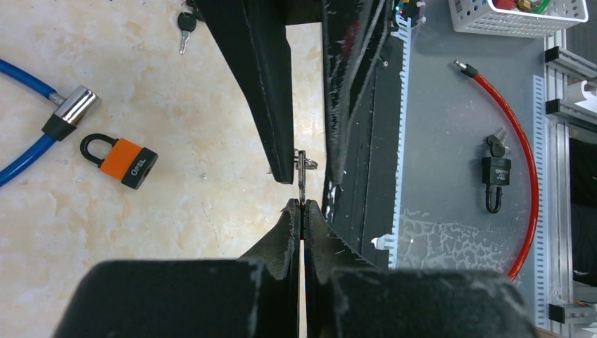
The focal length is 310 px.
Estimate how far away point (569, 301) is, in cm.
62.1
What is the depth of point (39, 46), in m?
0.32
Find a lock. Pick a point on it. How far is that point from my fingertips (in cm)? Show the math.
Where the fingertips would meet: pixel (303, 208), depth ≈ 14.9 cm
Lock: pixel (127, 163), depth ≈ 32.5 cm
Ahead = object depth - fingertip depth = 32.5 - 14.9 = 17.6 cm
Right of the fingertips ≈ -18.9 cm
Down from the fingertips ≈ -2.5 cm
Straight-line distance = sqrt(ahead^2 + right^2 + down^2) = sqrt(17.6^2 + (-18.9)^2 + (-2.5)^2) = 25.9 cm
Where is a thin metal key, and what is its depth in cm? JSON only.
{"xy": [187, 21], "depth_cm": 38.2}
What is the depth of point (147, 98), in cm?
35.9
